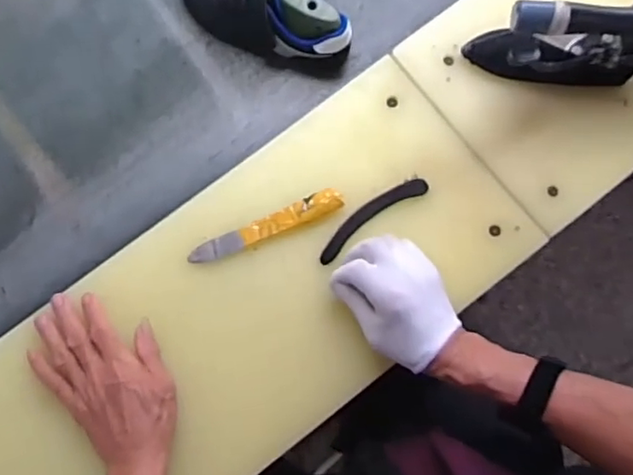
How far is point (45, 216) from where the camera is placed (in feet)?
2.258

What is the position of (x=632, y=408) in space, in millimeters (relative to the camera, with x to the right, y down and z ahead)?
(242, 131, 458)

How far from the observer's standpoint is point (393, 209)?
63.7 cm

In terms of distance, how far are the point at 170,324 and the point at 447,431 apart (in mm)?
304

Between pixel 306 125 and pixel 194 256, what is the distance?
0.182 meters

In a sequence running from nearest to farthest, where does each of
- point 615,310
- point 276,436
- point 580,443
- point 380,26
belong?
point 580,443, point 276,436, point 380,26, point 615,310

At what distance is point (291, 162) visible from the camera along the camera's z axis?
0.632 metres

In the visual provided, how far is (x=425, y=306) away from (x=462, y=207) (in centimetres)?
13.7

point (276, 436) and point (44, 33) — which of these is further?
point (44, 33)

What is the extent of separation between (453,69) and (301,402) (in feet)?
1.273

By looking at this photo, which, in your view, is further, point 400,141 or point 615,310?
point 615,310

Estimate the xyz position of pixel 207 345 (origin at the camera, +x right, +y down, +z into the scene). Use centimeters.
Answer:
(-11.1, 11.0, 60.9)

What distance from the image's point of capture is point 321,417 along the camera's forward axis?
594mm

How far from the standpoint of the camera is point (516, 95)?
25.48 inches

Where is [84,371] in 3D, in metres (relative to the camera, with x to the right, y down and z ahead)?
(-0.220, 0.127, 0.570)

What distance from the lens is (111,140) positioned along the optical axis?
0.709m

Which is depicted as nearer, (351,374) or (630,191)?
(351,374)

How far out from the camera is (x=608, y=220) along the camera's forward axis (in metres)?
1.357

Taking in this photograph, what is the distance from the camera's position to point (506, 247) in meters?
0.616

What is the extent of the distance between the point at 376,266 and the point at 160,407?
9.54 inches

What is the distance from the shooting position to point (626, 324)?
52.64 inches

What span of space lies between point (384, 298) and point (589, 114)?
31.8cm

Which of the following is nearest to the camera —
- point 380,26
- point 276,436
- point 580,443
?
point 580,443
